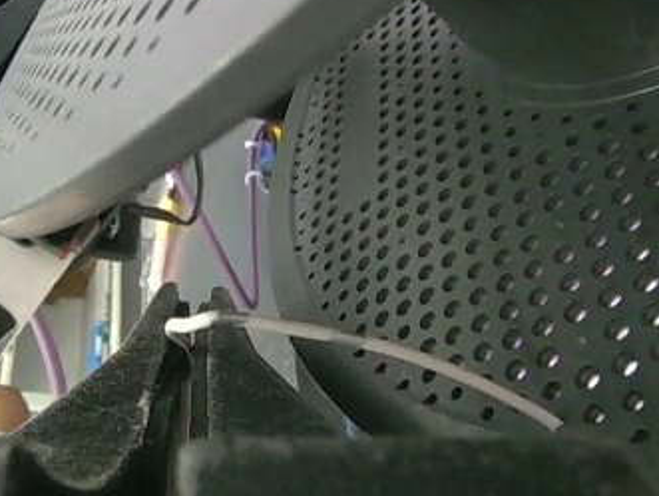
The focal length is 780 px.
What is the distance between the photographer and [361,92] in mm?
168

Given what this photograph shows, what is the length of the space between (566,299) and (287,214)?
0.08m

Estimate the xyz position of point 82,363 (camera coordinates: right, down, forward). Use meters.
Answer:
(-0.822, 0.385, 2.547)

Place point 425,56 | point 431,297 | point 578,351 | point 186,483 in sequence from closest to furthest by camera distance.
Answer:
point 186,483 → point 578,351 → point 431,297 → point 425,56

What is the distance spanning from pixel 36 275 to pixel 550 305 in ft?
0.48

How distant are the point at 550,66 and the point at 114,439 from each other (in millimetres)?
81

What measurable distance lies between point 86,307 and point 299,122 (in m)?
2.61

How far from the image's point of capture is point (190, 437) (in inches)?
3.15

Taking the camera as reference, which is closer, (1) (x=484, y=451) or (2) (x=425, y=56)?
(1) (x=484, y=451)

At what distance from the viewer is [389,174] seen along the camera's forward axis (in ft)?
0.47

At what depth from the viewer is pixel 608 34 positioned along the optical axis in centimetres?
10.7

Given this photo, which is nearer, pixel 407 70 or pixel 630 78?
pixel 630 78

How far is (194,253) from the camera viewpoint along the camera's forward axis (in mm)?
866

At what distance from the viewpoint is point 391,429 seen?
0.11 metres

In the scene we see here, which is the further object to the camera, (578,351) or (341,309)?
(341,309)

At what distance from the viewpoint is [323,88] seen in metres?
0.18

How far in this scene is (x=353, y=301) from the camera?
130 millimetres

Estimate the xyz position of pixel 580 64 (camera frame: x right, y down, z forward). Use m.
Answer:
(0.035, -0.026, 0.113)

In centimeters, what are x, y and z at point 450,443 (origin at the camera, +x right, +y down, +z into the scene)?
(0.5, 0.8, 3.5)

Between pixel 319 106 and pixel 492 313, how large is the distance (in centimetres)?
8.8

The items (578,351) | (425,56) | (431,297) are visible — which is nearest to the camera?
(578,351)

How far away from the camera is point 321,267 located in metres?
0.14
